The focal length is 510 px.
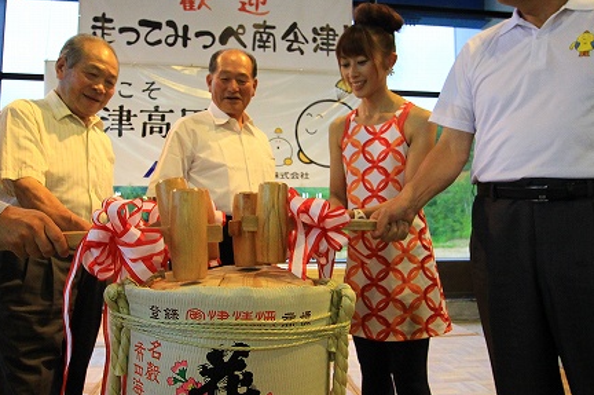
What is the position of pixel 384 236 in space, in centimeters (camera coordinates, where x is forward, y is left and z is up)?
(124, -21, -9)

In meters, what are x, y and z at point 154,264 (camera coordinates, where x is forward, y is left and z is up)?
(0.81, 0.23, -0.11)

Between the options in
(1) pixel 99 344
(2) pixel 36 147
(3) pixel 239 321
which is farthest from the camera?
(1) pixel 99 344

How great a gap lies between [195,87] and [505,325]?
10.9 ft

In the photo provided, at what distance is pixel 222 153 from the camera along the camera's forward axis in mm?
1809

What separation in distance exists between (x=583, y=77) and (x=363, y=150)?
2.22ft

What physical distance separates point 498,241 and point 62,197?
1286 millimetres

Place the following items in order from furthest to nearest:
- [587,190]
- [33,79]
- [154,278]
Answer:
1. [33,79]
2. [587,190]
3. [154,278]

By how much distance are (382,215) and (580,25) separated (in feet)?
2.11

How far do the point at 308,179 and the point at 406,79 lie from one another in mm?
1676

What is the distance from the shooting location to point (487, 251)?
1.24 metres

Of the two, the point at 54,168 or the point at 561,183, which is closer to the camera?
the point at 561,183

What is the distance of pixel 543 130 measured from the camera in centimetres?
117

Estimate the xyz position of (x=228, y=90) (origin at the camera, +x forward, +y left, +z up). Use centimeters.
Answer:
(183, 25, 39)

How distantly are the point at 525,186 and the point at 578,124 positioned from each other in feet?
0.57

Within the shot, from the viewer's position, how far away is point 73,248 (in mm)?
922

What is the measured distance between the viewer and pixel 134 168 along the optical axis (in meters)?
3.88

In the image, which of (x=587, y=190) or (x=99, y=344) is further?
(x=99, y=344)

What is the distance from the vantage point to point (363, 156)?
1663mm

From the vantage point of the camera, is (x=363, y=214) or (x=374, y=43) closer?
(x=363, y=214)

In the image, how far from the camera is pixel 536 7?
1.29 m

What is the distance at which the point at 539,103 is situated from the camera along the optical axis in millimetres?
1190

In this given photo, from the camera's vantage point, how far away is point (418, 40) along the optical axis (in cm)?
513
